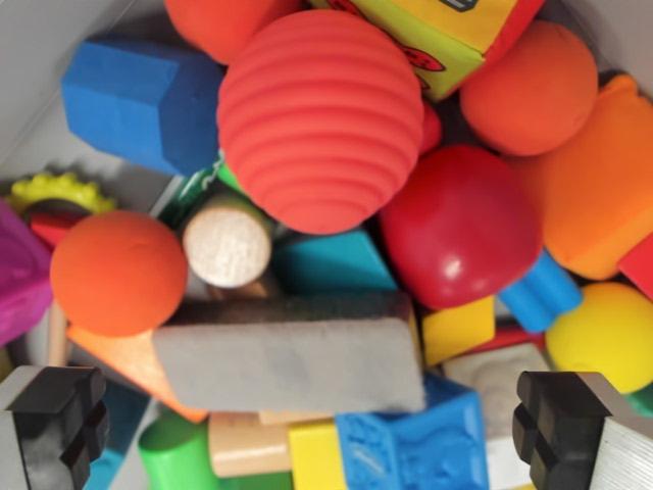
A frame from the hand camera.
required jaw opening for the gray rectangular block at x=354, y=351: 2 in
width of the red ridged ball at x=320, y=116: 3 in
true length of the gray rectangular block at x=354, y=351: 5 in
